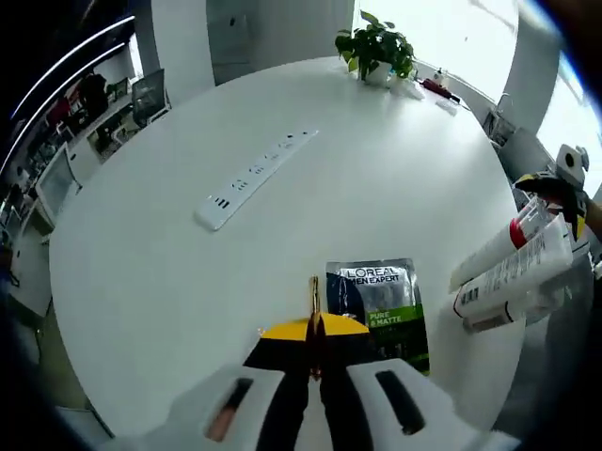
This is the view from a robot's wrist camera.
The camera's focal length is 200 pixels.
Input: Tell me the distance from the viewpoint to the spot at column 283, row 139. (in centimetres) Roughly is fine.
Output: 37 centimetres
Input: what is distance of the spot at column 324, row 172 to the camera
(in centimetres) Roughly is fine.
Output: 32 centimetres
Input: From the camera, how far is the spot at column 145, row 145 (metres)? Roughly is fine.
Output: 0.40 metres
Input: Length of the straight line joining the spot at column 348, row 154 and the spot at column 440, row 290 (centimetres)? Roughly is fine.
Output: 28 centimetres
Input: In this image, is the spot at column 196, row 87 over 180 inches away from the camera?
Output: nope
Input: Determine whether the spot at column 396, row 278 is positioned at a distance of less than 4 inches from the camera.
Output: nope
